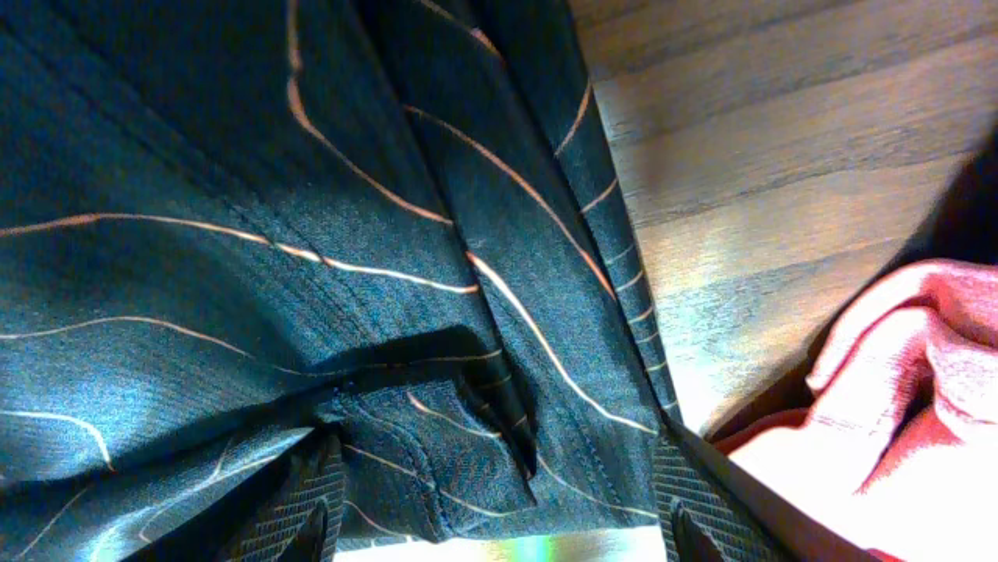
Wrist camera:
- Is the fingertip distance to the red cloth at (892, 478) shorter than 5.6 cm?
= No.
